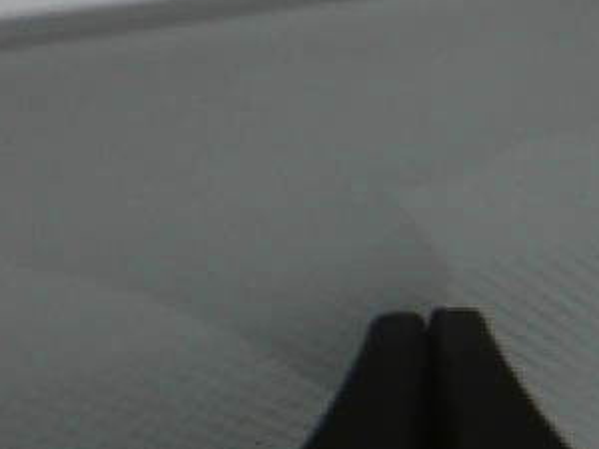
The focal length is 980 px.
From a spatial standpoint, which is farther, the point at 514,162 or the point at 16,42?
the point at 514,162

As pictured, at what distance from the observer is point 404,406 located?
9.5 cm

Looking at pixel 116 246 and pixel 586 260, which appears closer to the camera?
pixel 116 246

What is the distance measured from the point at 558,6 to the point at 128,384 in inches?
2.50

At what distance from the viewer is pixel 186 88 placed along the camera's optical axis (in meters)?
0.098

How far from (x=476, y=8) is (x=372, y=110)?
0.051ft

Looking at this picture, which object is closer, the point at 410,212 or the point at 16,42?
the point at 16,42

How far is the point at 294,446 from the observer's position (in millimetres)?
129

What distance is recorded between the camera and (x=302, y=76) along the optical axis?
0.101m

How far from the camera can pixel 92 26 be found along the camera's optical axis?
92 millimetres

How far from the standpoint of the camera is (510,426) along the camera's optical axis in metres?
0.090

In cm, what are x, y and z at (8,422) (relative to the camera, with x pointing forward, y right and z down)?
(11.2, -3.0, 2.1)

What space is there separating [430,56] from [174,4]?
2.8 centimetres

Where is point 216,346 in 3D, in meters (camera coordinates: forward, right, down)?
(0.116, -0.009, 0.014)

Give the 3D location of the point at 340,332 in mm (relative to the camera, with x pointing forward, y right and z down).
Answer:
(121, 5, 13)

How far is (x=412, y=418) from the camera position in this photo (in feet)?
0.307

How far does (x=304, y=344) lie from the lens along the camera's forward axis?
0.394ft

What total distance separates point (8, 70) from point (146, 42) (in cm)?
1.2

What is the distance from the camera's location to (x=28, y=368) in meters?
0.109

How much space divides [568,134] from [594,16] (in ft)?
0.050
